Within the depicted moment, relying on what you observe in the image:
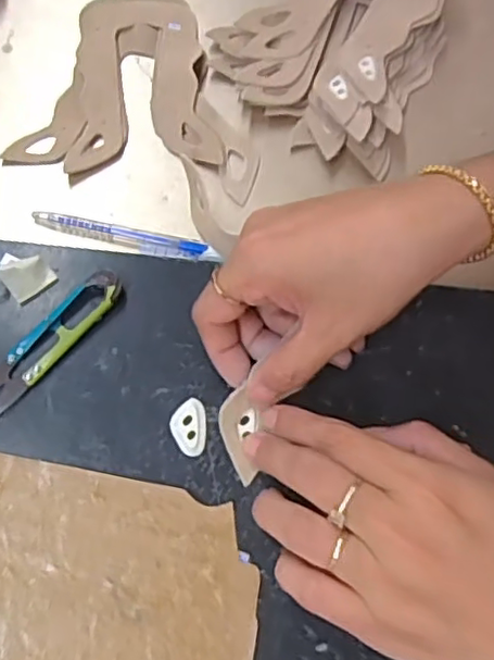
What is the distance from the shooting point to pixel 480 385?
1.129 ft

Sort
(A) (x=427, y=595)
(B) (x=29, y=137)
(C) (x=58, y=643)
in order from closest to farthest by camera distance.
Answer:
(A) (x=427, y=595) → (C) (x=58, y=643) → (B) (x=29, y=137)

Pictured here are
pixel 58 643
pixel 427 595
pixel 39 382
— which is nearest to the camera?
pixel 427 595

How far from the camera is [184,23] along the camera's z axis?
1.336ft

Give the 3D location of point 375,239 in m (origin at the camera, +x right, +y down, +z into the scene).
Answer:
(0.051, -0.037, 0.277)

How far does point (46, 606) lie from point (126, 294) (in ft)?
0.49

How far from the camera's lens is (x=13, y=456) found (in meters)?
0.31

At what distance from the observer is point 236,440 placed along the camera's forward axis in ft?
1.06

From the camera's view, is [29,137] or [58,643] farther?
[29,137]

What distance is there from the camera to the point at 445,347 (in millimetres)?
348

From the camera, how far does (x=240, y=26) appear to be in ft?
1.33

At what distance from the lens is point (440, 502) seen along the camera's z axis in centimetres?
26.2

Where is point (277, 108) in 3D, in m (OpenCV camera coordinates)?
(0.017, -0.132, 0.391)

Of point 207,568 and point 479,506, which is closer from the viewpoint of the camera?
point 479,506

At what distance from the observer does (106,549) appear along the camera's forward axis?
11.97 inches

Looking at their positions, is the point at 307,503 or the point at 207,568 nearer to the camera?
the point at 307,503

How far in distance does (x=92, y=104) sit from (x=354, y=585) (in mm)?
293

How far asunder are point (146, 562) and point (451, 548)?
0.425ft

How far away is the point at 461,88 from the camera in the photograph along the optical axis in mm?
414

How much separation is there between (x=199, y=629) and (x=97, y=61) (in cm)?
31.5

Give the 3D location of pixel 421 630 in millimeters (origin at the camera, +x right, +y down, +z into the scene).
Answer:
(63, 109, 264)

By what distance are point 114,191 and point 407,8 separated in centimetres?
20.2

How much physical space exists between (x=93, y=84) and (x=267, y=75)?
10.5 cm
